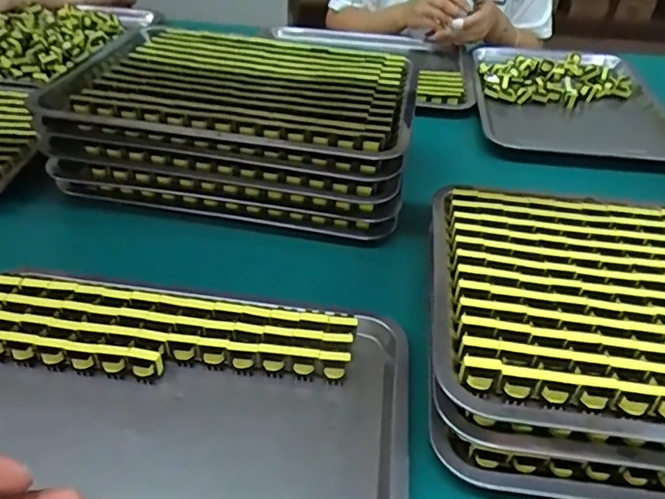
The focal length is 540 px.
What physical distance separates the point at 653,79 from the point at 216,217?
3.040 feet

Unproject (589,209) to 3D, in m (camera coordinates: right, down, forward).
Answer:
(0.247, -0.038, 0.521)

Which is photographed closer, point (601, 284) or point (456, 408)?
point (456, 408)

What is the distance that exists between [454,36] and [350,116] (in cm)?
51.2

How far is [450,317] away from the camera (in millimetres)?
404

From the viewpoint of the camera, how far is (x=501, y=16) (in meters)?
1.038

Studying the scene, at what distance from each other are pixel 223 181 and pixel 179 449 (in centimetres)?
28.0

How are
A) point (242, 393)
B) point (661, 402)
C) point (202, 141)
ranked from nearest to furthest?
point (661, 402) → point (242, 393) → point (202, 141)

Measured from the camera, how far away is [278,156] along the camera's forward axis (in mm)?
539

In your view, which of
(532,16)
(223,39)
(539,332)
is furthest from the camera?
(532,16)

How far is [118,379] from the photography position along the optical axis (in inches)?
16.67

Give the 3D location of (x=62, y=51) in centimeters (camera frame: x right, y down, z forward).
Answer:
(-43.8, -32.1, 87.8)

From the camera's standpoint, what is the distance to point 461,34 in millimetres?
962

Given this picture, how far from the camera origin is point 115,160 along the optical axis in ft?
1.870

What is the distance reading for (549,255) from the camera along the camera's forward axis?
467 millimetres

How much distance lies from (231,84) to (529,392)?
1.445ft

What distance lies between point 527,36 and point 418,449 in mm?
1049

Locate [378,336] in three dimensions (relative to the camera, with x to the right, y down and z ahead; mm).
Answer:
(41, 77, 478)

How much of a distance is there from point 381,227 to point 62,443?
356mm

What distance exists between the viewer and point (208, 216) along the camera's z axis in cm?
59.4

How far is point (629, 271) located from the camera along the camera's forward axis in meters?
0.453

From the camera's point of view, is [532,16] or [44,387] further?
[532,16]

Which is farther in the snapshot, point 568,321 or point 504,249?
point 504,249
